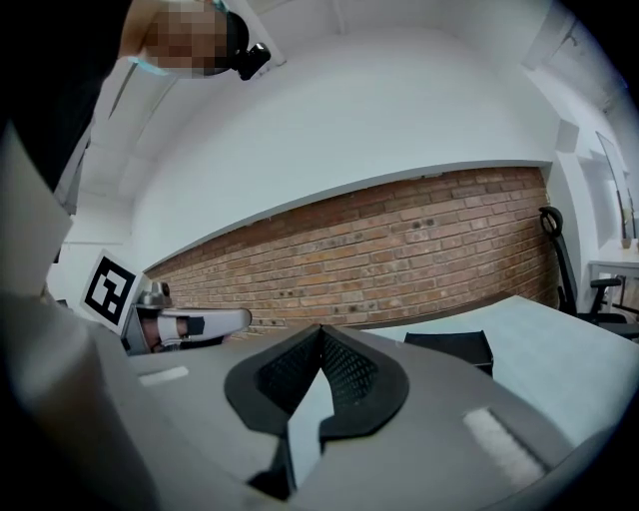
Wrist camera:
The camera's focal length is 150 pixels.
1. Report the depth value at point (x=282, y=178).
691 mm
2. Any idea how far point (x=347, y=154) is from point (x=312, y=283)?
661 mm
3. Please report the distance between the lens and point (x=346, y=263).
736 mm
4. how far is point (x=346, y=263) from point (x=183, y=222) in real life
1338 mm
5. which one closer to camera, point (x=347, y=154) or point (x=312, y=283)?
Point (x=347, y=154)
6. I need to know which is nearer the camera, point (x=320, y=272) or point (x=183, y=222).
Point (x=320, y=272)
7. From the camera, how far is point (x=269, y=162)?
713 mm
